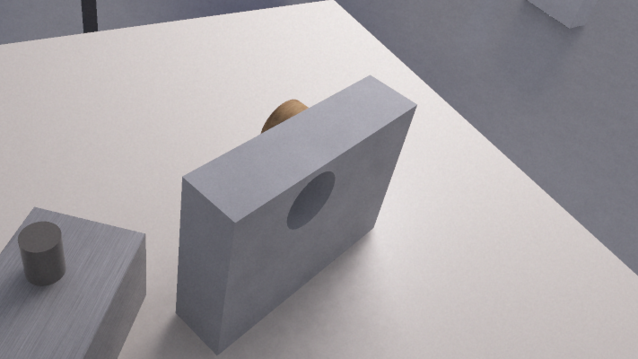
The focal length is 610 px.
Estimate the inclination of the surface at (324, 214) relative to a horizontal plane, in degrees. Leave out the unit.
90

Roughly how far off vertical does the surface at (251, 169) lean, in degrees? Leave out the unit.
90

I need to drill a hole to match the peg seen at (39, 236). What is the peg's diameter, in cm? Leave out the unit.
2.1

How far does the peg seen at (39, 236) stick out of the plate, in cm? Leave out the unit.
2.9

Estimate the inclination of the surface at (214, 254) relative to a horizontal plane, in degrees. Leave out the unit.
90

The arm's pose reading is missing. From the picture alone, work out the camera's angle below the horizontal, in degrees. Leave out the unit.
43

